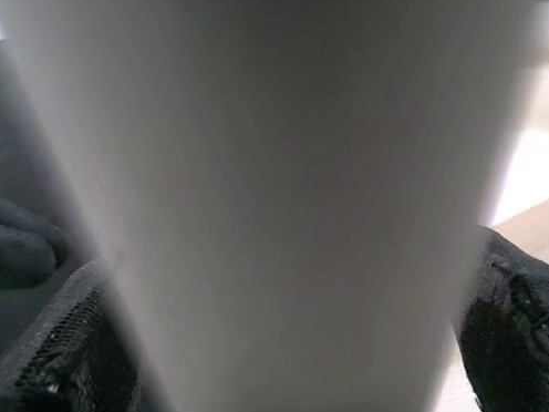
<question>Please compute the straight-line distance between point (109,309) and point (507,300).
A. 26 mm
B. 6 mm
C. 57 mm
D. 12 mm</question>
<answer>C</answer>
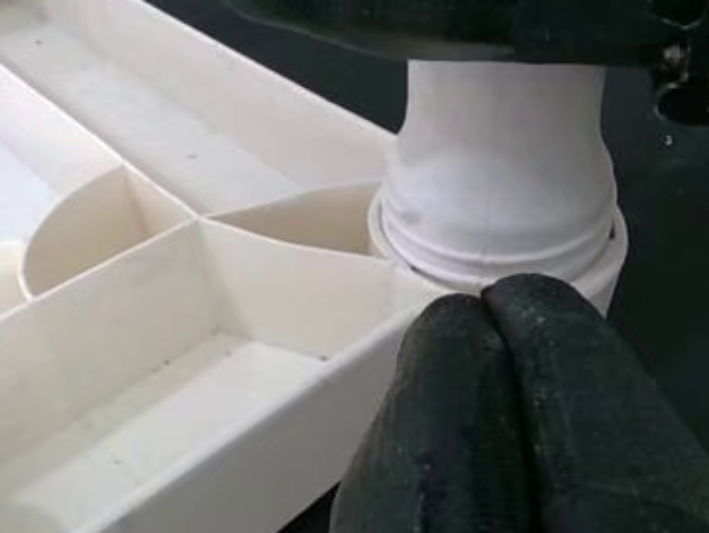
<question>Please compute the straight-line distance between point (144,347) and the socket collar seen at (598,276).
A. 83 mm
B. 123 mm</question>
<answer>A</answer>
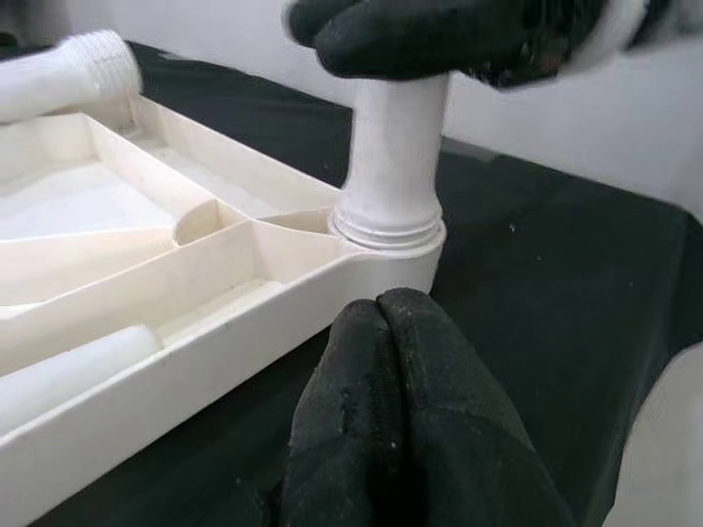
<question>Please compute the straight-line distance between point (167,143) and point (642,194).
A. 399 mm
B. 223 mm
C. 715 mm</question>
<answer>A</answer>
